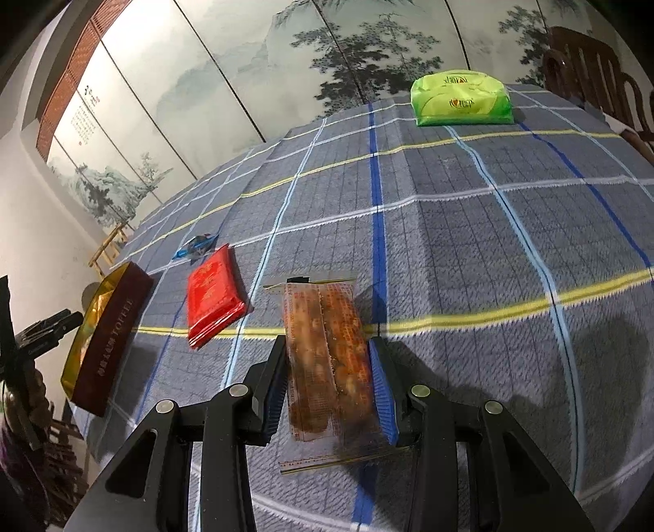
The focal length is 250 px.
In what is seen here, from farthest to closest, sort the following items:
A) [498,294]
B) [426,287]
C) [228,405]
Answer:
[426,287] > [498,294] > [228,405]

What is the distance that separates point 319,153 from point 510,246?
29.7 centimetres

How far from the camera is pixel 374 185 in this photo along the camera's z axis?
0.739ft

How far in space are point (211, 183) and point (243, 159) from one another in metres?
0.096

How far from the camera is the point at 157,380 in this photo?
0.184m

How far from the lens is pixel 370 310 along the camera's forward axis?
14.5 centimetres

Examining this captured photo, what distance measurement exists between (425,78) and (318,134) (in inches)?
8.93

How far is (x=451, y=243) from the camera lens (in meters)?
0.150

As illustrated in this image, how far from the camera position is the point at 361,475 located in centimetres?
9.0

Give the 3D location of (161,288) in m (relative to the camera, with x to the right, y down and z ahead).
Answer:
(-0.229, 0.015, 0.293)

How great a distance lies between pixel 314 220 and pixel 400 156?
121 mm

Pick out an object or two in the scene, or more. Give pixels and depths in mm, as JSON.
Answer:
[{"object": "checked cloth", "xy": [470, 246], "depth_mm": 142}]

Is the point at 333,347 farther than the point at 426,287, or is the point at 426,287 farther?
the point at 426,287

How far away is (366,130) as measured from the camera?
334 millimetres

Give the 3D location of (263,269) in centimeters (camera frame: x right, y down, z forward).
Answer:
(-5.6, -0.7, 21.5)

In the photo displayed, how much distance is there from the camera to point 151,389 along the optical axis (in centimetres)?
18.0

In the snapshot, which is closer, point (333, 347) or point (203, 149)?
point (333, 347)

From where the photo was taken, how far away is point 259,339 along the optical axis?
0.167 metres
